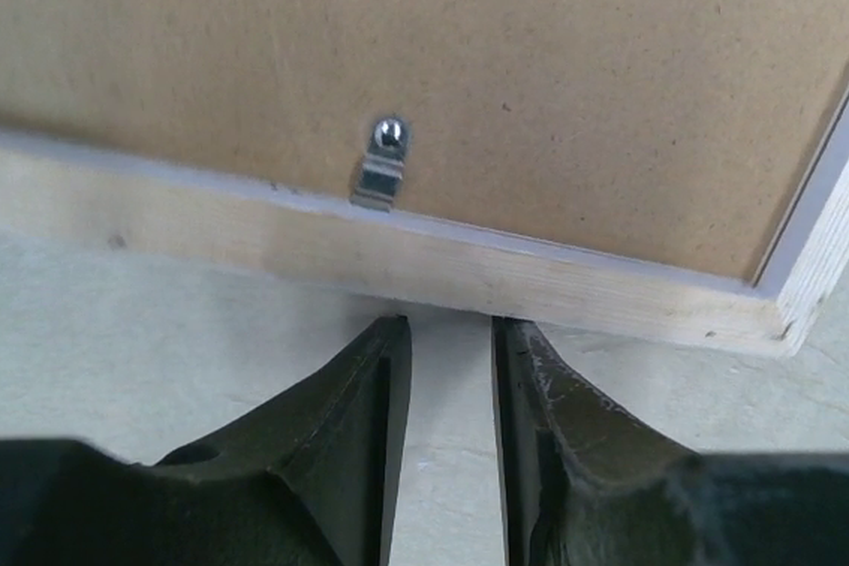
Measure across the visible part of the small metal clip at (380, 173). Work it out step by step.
True size ≈ 2.0 cm
Edges: (370, 207), (398, 117)
Apparent size = √((398 − 370)² + (207 − 117)²) = 94 px
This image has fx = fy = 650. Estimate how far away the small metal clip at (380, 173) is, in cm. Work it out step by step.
Distance = focal length × true size / apparent size = 650 × 2.0 / 94 = 13.8 cm
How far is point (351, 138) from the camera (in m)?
0.129
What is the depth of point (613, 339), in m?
0.168
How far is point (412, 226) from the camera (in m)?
0.137
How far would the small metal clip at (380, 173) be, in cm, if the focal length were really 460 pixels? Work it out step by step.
Distance = focal length × true size / apparent size = 460 × 2.0 / 94 = 9.8 cm
